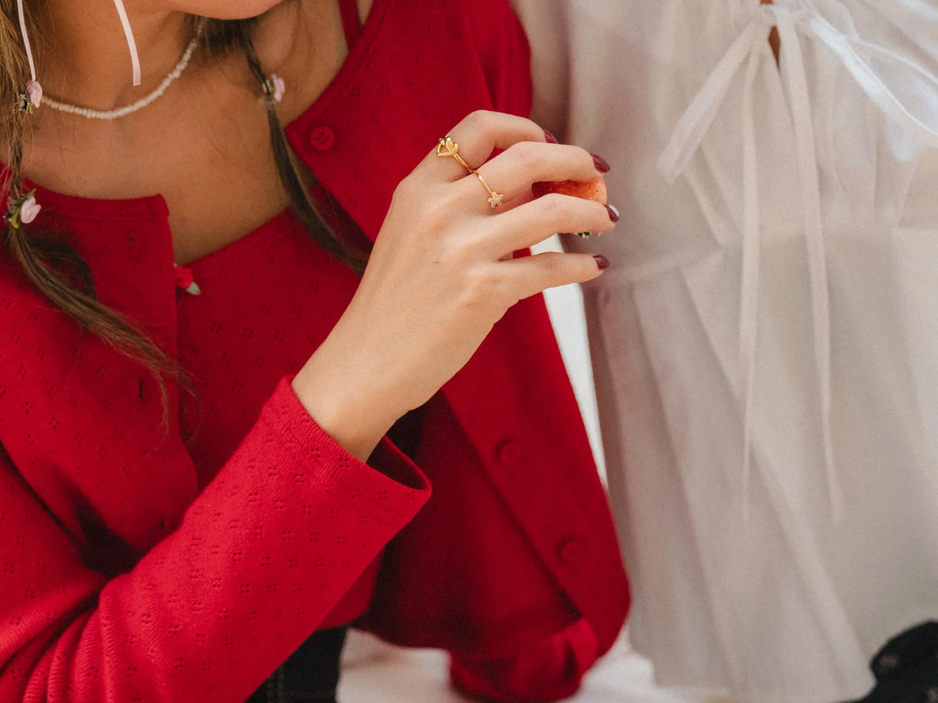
Along the viewing direction, how far away is the pearl necklace?
A) 11 in
B) 45 in
C) 29 in
D) 18 in
B) 45 in
